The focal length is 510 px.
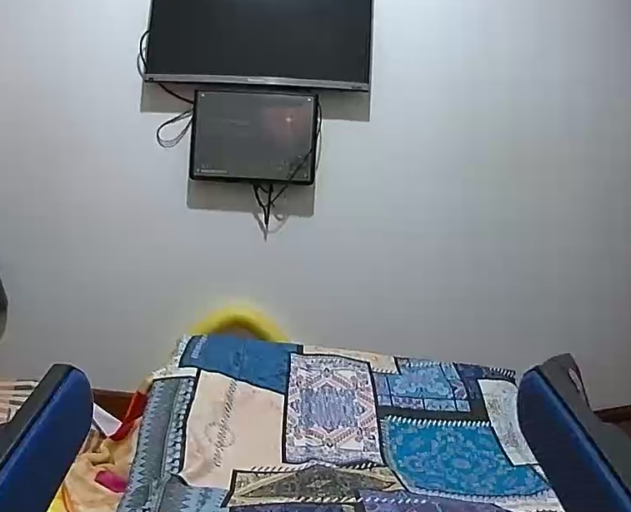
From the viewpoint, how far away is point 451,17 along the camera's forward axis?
163.6 centimetres

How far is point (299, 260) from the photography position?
5.602 ft

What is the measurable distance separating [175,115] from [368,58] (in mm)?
662

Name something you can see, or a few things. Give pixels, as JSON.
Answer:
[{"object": "bed", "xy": [412, 487]}]

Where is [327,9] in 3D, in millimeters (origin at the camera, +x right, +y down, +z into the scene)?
(41, -804, 1539)

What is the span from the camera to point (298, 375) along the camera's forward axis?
0.998 meters

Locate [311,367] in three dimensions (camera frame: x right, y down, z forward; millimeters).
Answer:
(-8, 227, 1026)

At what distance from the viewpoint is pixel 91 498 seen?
2.034 ft

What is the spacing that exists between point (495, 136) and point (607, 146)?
20.21 inches

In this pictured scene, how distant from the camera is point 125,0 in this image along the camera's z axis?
5.029 feet

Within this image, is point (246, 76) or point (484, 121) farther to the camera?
point (484, 121)

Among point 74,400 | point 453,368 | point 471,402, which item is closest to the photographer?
point 74,400

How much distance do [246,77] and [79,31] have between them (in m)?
0.645

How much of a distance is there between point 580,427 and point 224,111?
1571 mm

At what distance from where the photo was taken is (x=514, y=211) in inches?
68.82

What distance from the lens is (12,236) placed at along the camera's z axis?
160.0cm

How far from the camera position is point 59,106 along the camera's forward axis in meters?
1.560

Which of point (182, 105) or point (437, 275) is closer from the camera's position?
point (182, 105)
